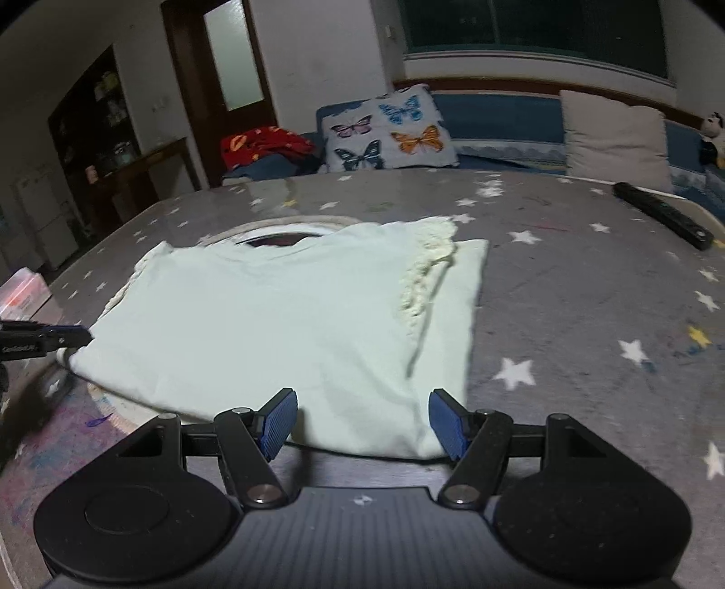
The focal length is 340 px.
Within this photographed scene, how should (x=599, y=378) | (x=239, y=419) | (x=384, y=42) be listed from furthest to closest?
(x=384, y=42)
(x=599, y=378)
(x=239, y=419)

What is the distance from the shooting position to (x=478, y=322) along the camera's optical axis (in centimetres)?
21.7

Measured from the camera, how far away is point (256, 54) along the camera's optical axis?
5.424ft

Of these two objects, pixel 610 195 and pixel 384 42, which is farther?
pixel 384 42

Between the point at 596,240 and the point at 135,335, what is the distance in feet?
1.476

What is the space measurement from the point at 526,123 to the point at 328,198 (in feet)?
4.888

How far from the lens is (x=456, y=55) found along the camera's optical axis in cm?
173.4

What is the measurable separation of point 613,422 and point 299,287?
243 mm

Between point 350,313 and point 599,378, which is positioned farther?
point 350,313

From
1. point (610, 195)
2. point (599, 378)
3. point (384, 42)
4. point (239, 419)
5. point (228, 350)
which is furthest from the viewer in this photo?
point (384, 42)

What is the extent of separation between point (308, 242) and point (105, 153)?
4056 millimetres

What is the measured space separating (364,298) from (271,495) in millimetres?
190

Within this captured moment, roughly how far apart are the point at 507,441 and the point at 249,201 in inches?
21.52

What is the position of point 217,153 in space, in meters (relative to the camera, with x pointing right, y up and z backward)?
(-1.227, 1.355, -2.421)

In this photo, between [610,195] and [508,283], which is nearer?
[508,283]

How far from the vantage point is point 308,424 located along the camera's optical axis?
169mm

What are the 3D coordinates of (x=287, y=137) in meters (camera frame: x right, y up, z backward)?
(-0.390, 0.910, -1.529)

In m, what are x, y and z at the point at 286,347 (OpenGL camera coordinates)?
(-0.049, -0.021, -0.214)

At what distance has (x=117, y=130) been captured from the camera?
2424 millimetres

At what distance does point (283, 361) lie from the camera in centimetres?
20.4

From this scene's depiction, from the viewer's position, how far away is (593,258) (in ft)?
0.821

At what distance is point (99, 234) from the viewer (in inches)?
89.80

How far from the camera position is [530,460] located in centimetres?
12.3
